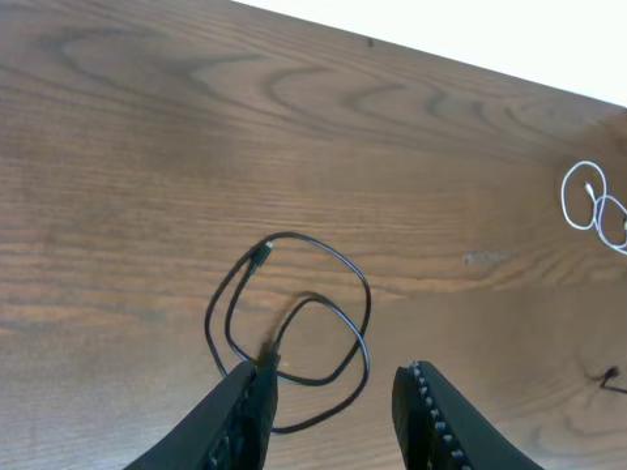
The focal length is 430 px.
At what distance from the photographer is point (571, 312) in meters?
0.62

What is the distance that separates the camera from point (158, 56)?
432 millimetres

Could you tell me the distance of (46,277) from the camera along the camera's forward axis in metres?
0.35

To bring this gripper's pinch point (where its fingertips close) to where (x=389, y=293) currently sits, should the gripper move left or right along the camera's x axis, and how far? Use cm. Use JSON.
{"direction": "right", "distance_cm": 8.4}

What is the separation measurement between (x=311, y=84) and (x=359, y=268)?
226 millimetres

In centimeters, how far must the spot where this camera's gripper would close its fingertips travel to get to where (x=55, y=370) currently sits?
32.3

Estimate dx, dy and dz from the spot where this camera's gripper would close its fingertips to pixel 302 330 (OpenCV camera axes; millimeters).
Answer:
(-15, 63, 333)

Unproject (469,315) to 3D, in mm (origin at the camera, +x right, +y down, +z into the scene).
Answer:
(198, 102, 528)

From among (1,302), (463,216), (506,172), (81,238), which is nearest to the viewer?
(1,302)

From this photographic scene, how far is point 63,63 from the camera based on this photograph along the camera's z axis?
1.283ft

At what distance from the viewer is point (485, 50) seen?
0.62 m

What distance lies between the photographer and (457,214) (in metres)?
0.56

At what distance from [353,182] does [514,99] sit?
0.37 m

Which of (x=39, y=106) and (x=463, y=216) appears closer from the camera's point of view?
(x=39, y=106)

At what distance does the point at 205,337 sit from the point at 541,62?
0.66 m

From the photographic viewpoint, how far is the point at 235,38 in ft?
1.56

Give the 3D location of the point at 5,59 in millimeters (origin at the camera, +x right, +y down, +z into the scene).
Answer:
(-261, -150, 372)

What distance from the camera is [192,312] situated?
38.8cm

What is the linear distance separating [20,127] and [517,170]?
624 millimetres

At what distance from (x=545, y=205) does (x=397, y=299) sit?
335 mm

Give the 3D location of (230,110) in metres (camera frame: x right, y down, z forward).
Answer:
(-0.087, -0.131, 0.452)

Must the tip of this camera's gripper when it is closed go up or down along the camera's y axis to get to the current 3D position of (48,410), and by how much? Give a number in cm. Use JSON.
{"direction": "down", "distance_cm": 9.9}

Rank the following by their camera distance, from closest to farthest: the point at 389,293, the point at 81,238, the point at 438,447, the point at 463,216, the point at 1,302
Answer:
the point at 438,447
the point at 1,302
the point at 81,238
the point at 389,293
the point at 463,216

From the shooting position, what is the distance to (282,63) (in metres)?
0.49

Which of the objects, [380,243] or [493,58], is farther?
[493,58]

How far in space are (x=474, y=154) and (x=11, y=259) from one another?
0.55 meters

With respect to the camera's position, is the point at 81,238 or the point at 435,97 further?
the point at 435,97
